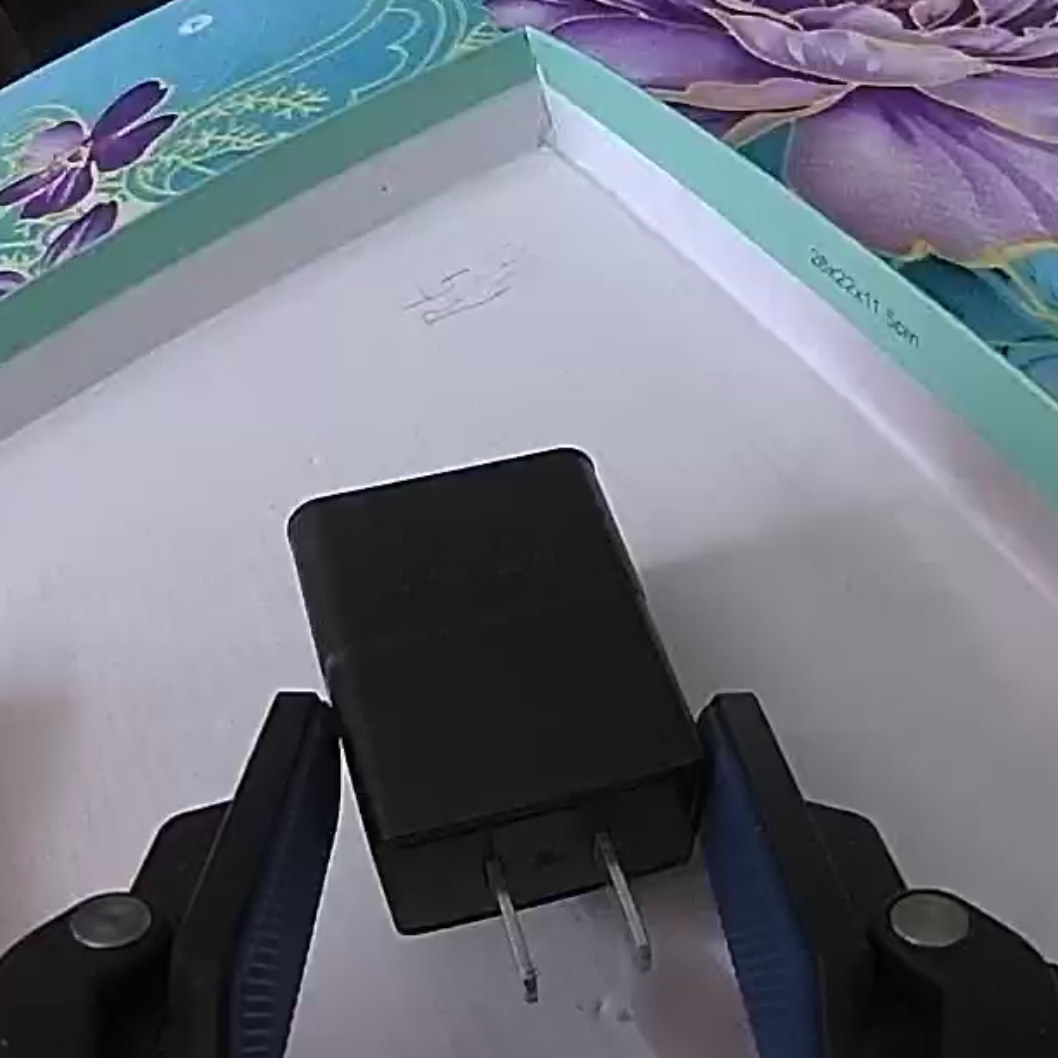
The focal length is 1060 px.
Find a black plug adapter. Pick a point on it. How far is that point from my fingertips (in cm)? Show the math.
Where the fingertips would meet: at (513, 742), depth ≈ 12.9 cm
Black plug adapter: at (524, 756), depth ≈ 11.2 cm
Forward = object depth − fingertip depth = 11.2 − 12.9 = -1.7 cm
Right of the fingertips ≈ 0.1 cm
Down from the fingertips ≈ -0.3 cm
Distance = √(forward² + right² + down²) = √((-1.7)² + 0.1² + (-0.3)²) = 1.7 cm
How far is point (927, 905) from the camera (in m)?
0.076
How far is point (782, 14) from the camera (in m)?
0.264
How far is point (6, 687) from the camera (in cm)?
18.3
